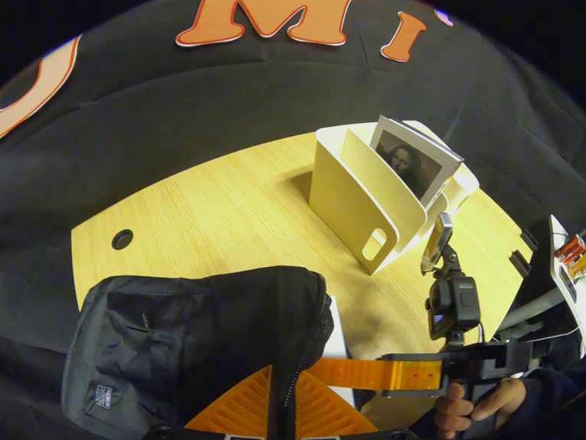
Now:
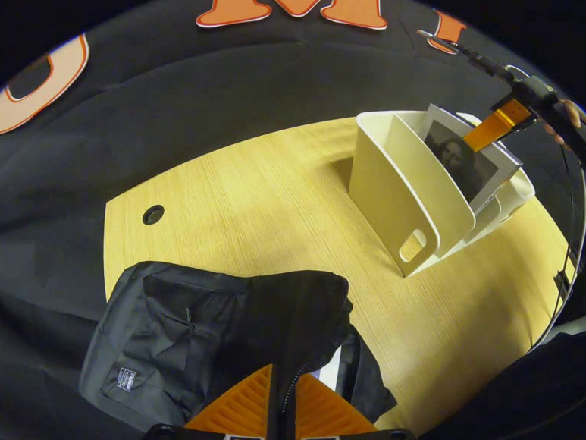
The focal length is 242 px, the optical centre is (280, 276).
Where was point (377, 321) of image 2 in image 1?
[353, 317]
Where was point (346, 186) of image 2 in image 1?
[305, 198]
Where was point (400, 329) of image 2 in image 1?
[376, 321]
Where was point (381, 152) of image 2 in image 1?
[339, 162]
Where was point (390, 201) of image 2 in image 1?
[349, 207]
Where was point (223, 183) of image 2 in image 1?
[189, 203]
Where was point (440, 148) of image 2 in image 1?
[390, 155]
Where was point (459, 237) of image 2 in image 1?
[413, 232]
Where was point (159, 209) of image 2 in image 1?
[127, 233]
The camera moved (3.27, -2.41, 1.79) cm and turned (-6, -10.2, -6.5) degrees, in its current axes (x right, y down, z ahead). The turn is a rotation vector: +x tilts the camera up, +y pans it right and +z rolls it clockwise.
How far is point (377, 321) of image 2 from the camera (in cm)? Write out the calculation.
Same point in image 1: (353, 317)
Lens distortion: too large to triangulate
Depth by eye ≈ 35.2 cm
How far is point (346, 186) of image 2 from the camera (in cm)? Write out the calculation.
Same point in image 1: (305, 198)
Lens distortion: too large to triangulate
Depth by eye ≈ 44.1 cm
